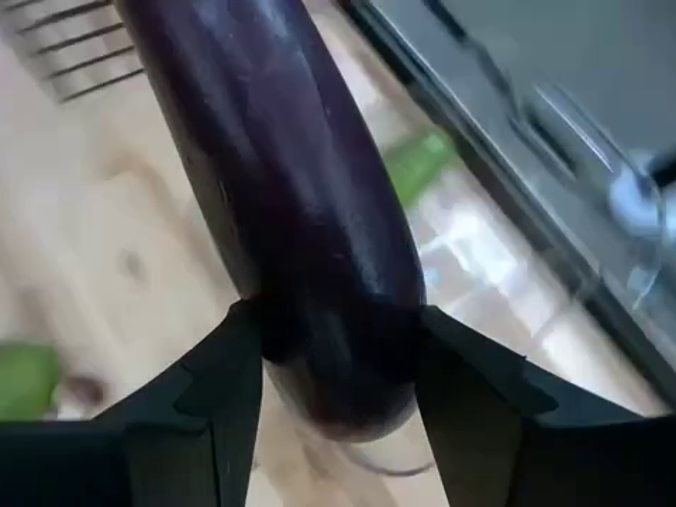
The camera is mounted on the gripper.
How far does the camera sit from pixel (x=313, y=189)?

90 millimeters

Now determine: pixel (x=123, y=318) or pixel (x=387, y=340), which is farther from the camera?

Pixel (x=123, y=318)

How far away does pixel (x=37, y=297) sit from the point where this was shot?

278 millimeters

